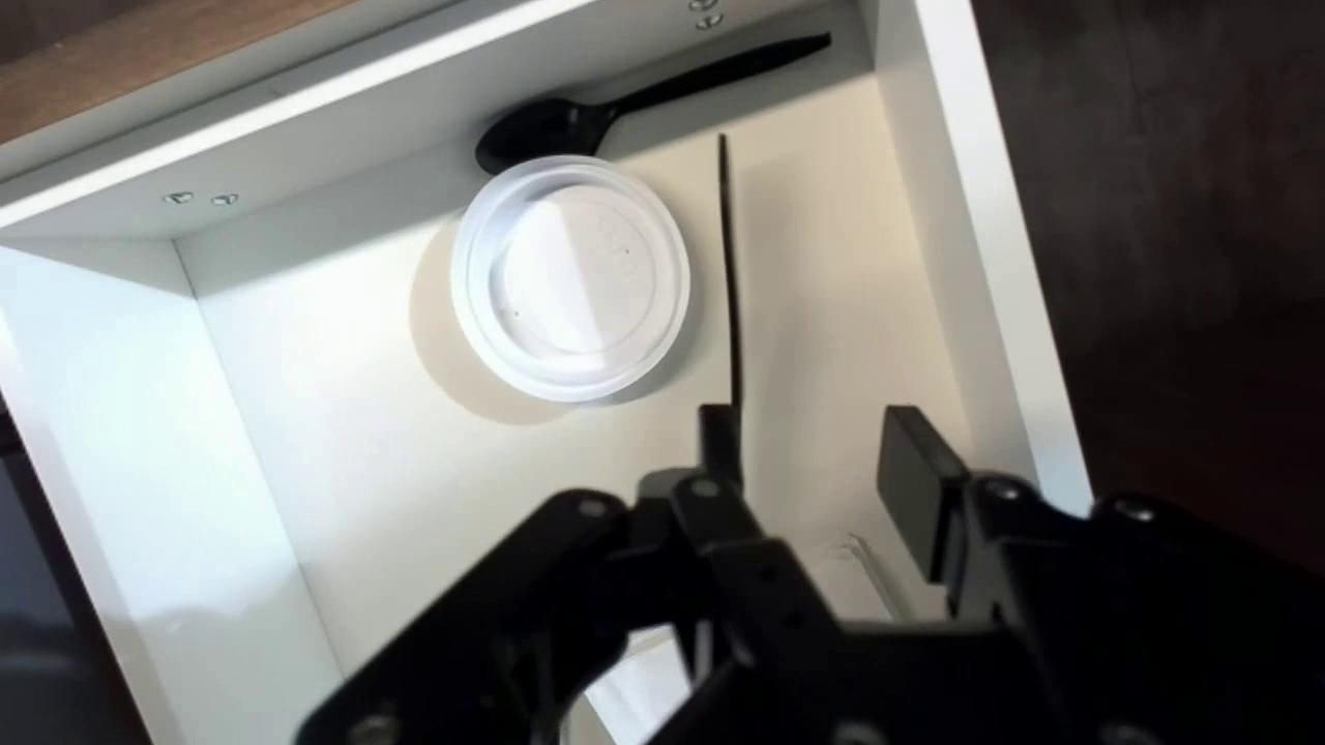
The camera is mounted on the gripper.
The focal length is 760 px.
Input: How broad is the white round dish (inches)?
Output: roughly 3.7 in
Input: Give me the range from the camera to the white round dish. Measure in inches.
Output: roughly 11.8 in
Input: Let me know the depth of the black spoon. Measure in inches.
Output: roughly 11.2 in
